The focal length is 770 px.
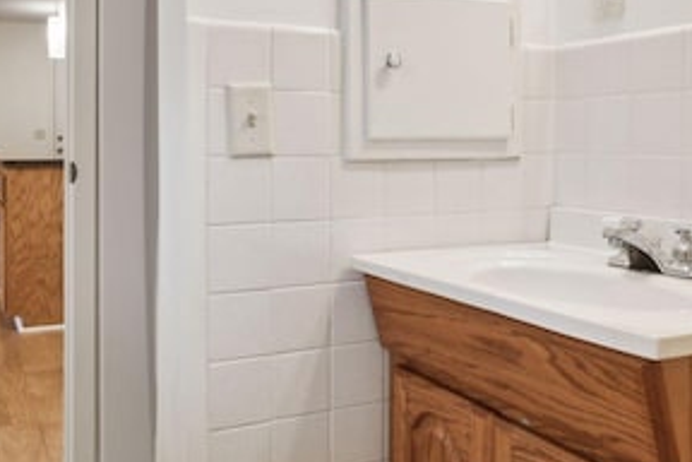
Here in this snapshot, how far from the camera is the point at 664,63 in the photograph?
51.5 inches

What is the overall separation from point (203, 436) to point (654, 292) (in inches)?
29.0

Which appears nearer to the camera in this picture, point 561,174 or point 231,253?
point 231,253

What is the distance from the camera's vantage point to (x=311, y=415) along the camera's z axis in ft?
4.39

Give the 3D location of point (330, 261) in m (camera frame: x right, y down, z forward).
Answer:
(-0.03, 0.05, 1.33)

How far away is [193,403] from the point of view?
1.25 m

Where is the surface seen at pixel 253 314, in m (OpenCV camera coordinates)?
(-0.15, 0.13, 1.27)

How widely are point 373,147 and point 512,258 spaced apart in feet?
1.02

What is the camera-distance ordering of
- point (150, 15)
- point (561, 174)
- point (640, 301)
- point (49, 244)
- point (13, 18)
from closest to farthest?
point (640, 301)
point (561, 174)
point (150, 15)
point (49, 244)
point (13, 18)

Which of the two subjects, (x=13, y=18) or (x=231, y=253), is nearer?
(x=231, y=253)

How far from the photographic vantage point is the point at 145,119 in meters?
2.12

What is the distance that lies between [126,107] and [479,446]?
1387mm

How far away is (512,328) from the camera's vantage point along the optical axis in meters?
1.02

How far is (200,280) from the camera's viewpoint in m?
1.23

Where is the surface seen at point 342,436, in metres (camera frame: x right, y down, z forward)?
(-0.01, 0.35, 1.37)

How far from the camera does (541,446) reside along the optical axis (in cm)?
105

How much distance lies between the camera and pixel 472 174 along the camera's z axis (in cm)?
146

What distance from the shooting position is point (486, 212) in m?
1.48

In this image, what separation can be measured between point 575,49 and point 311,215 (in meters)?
0.63

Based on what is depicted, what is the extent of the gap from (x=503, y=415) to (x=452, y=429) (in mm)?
117

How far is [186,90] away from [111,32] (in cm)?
99

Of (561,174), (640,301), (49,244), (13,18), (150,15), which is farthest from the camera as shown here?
(13,18)

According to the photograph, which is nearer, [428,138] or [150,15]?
[428,138]
